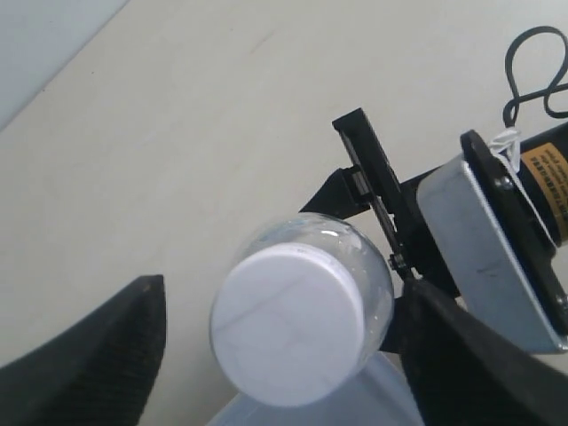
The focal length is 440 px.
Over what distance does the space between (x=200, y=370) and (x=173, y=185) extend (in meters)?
0.146

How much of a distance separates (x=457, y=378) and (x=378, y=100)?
0.291 meters

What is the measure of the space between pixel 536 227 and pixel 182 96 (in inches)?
11.85

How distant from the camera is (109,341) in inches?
3.35

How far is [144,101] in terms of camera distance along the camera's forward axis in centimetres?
38.8

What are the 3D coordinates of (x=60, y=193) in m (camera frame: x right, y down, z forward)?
(-0.191, 0.000, 0.379)

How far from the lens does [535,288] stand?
0.143 meters

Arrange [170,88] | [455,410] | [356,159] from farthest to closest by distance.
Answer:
[170,88]
[356,159]
[455,410]

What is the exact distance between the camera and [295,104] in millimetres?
364

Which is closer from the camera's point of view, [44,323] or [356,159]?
[356,159]

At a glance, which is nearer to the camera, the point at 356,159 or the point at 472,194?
the point at 472,194

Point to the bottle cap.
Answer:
[286, 325]

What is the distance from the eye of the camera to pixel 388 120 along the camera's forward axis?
1.141ft

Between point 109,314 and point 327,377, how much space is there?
0.159 feet

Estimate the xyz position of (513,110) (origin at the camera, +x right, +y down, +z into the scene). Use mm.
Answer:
(175, -63, 334)

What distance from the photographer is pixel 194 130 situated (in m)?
0.373

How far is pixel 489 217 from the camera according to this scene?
0.143 m

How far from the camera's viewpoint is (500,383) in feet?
0.234
